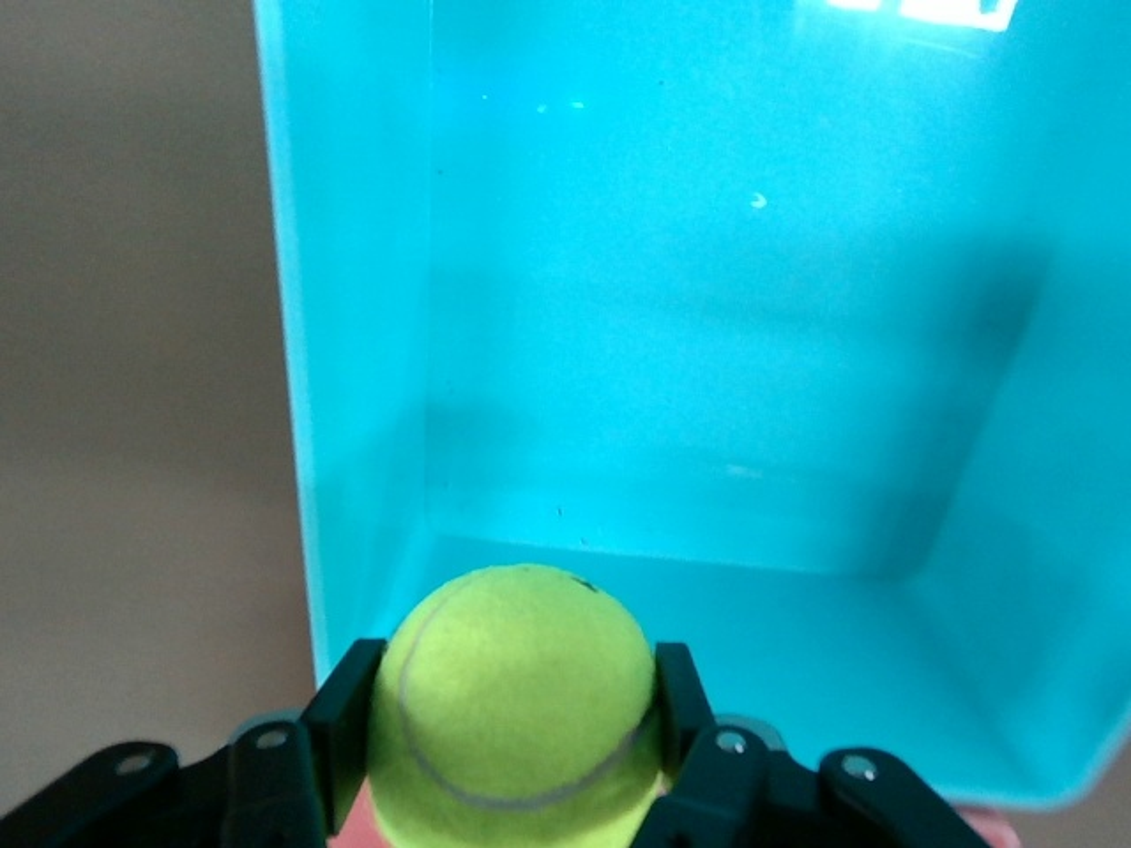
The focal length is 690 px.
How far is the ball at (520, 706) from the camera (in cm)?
13.5
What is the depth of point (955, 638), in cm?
26.4
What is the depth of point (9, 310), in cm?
25.6
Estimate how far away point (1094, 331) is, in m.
0.214
